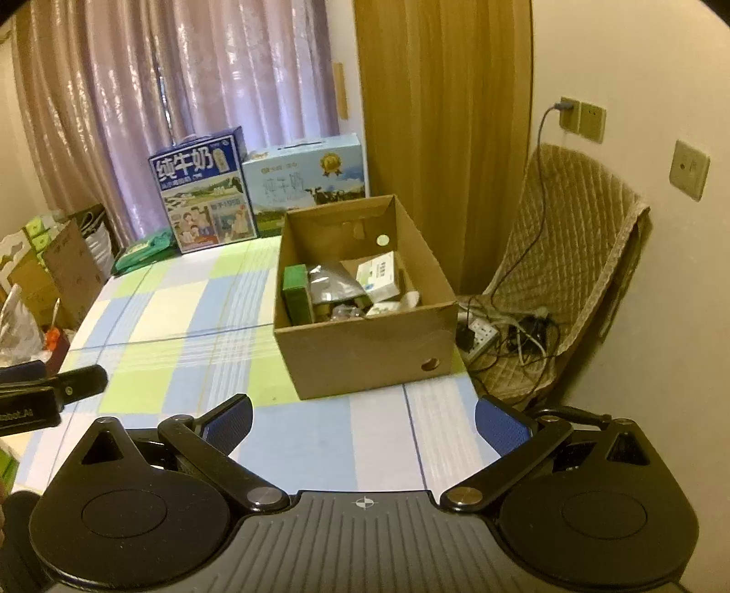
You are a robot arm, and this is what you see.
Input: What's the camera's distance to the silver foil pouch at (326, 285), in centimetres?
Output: 53.2
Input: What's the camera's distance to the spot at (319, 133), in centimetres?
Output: 148.0
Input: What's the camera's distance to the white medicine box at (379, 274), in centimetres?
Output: 56.9
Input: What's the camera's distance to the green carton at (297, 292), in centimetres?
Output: 45.1
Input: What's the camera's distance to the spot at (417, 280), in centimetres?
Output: 57.1
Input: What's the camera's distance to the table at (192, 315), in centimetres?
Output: 61.6
